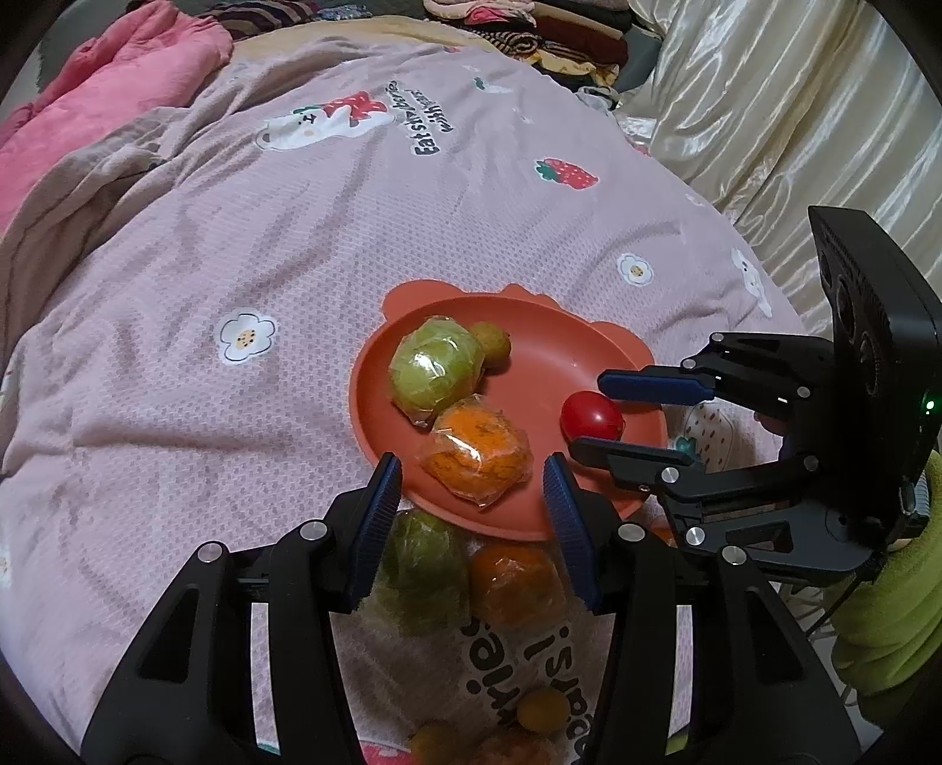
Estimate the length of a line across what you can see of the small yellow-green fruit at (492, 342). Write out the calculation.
Actual size ≈ 2.6 cm
Opposite edges: (484, 322), (503, 366)
Size in pixels = √((503 - 484)² + (366 - 322)²) = 48 px
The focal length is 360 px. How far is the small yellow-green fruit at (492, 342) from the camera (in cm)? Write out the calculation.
Depth = focal length · actual size / size in pixels = 360 · 2.6 / 48 = 19.5 cm
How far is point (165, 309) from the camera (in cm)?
15.0
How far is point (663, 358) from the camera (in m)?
0.222
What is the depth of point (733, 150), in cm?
91.5
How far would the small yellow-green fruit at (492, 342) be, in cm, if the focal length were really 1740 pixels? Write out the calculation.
Depth = focal length · actual size / size in pixels = 1740 · 2.6 / 48 = 94.2 cm
